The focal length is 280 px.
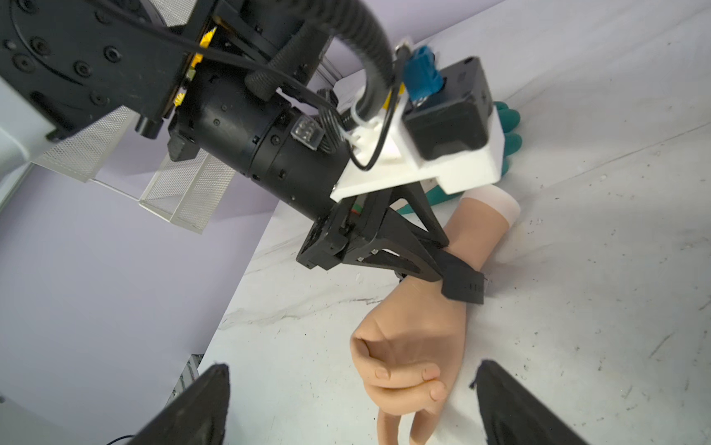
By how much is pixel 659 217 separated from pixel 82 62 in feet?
1.123

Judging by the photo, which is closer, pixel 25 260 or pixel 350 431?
pixel 350 431

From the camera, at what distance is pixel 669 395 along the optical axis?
0.535ft

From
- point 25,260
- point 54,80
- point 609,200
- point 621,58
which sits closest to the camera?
point 54,80

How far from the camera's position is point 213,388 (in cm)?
8.5

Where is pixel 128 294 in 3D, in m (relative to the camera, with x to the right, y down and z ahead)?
(-0.452, 0.133, 0.543)

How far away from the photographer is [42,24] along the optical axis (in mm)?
107

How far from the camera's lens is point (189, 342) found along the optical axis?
2.060 feet

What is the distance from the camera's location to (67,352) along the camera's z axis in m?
0.505

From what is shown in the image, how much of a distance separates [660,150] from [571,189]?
0.057 metres

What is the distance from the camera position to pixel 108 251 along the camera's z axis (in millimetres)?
512

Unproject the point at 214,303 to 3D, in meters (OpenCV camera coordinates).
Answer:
(-0.329, 0.175, 0.642)

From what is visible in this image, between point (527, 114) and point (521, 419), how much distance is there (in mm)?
307

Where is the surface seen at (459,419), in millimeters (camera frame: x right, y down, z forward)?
(83, 146, 226)

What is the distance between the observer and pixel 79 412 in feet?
1.756

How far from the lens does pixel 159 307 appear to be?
1.897 feet

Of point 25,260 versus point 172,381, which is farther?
point 172,381

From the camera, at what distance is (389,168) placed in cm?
14.2

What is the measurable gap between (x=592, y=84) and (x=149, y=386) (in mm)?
872

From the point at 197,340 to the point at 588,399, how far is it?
2.296ft

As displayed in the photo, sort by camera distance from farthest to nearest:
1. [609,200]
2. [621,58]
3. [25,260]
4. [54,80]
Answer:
[25,260] → [621,58] → [609,200] → [54,80]

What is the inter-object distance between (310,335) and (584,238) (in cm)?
32.0
